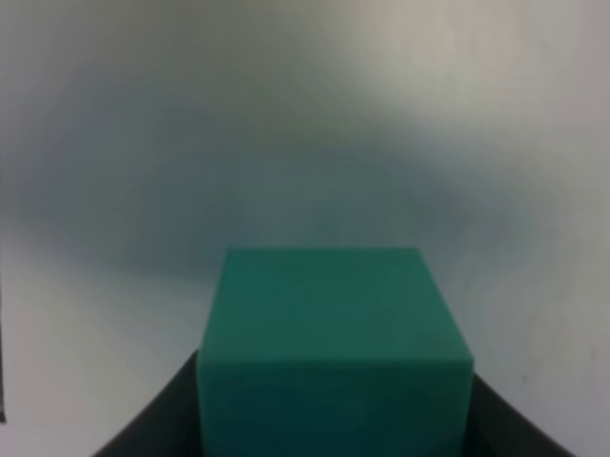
the spot at 480,89 distance from lens (m) = 0.14
the spot at 424,113 depth from viewpoint (m) = 0.15
the spot at 584,52 observed depth (m) = 0.14
the spot at 492,348 to the spot at 547,116 depth separation (m) = 0.03
